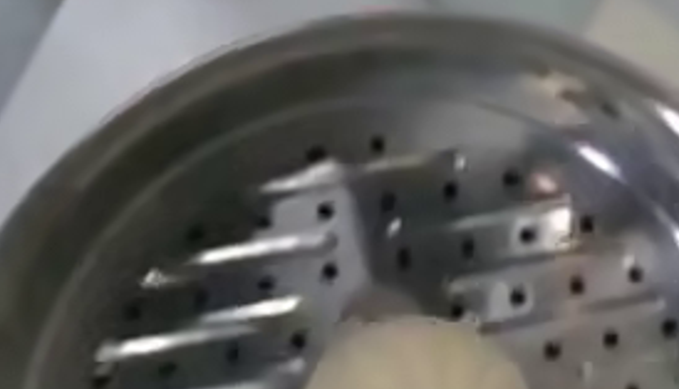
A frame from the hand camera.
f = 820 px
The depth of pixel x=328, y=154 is 13 in.
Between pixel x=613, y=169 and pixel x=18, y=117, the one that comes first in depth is pixel x=613, y=169.
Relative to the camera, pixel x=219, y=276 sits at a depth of 12 in.
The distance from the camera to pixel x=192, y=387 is 12 in.
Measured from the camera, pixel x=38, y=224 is 10 in away.
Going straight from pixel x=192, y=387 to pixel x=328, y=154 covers 4 in.
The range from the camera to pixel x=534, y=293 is 12 in.
